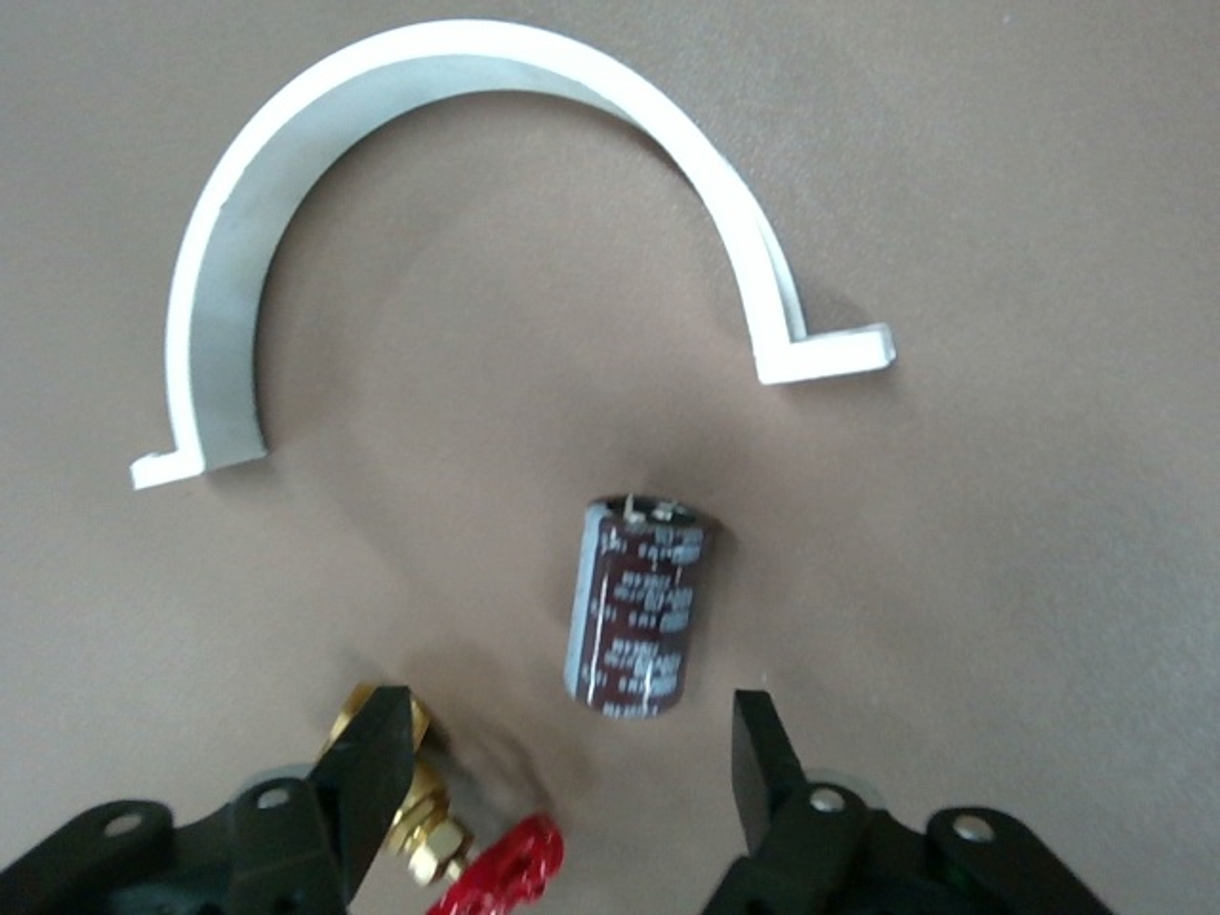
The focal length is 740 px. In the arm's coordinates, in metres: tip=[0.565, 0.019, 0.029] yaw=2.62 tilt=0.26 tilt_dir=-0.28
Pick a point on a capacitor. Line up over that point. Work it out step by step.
Capacitor: at (645, 544)
Where the gripper would land: (613, 674)
Gap right in the picture ≈ 0.016 m
Gap up in the picture ≈ 0.045 m
Picture right, in the arm's axes = (cos(yaw), sin(yaw)) = (cos(2.62), sin(2.62)) = (-0.867, 0.498)
Picture up, in the arm's axes = (-sin(yaw), cos(yaw)) = (-0.498, -0.867)
Move = gap right × picture right + gap up × picture up = 0.016 × (-0.867, 0.498) + 0.045 × (-0.498, -0.867) = (-0.036, -0.031) m
New position = tip + move = (0.565, 0.019) + (-0.036, -0.031) = (0.529, -0.012) m
Length of the move = √((-0.036)² + (-0.031)²) = 0.048 m
Lined up already (within 0.02 m)? 0.048 ≥ 0.02, so no
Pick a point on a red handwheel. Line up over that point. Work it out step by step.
Red handwheel: at (509, 875)
Where the gripper would land: (613, 674)
Gap right in the picture ≈ -0.018 m
Gap up in the picture ≈ -0.039 m
Picture right, in the arm's axes = (cos(yaw), sin(yaw)) = (cos(2.62), sin(2.62)) = (-0.867, 0.498)
Picture up, in the arm's axes = (-sin(yaw), cos(yaw)) = (-0.498, -0.867)
Move = gap right × picture right + gap up × picture up = -0.018 × (-0.867, 0.498) + (-0.039) × (-0.498, -0.867) = (0.035, 0.025) m
New position = tip + move = (0.565, 0.019) + (0.035, 0.025) = (0.600, 0.044) m
Length of the move = √(0.035² + 0.025²) = 0.043 m
Lined up already (within 0.02 m)? 0.043 ≥ 0.02, so no
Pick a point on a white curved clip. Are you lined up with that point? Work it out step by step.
White curved clip: at (374, 81)
Where the gripper would land: (613, 674)
Gap right in the picture ≈ -0.048 m
Gap up in the picture ≈ 0.150 m
Picture right, in the arm's axes = (cos(yaw), sin(yaw)) = (cos(2.62), sin(2.62)) = (-0.867, 0.498)
Picture up, in the arm's axes = (-sin(yaw), cos(yaw)) = (-0.498, -0.867)
Move = gap right × picture right + gap up × picture up = -0.048 × (-0.867, 0.498) + 0.150 × (-0.498, -0.867) = (-0.033, -0.154) m
New position = tip + move = (0.565, 0.019) + (-0.033, -0.154) = (0.532, -0.135) m
Length of the move = √((-0.033)² + (-0.154)²) = 0.157 m
Lined up (within 0.02 m)? 0.157 ≥ 0.02, so no
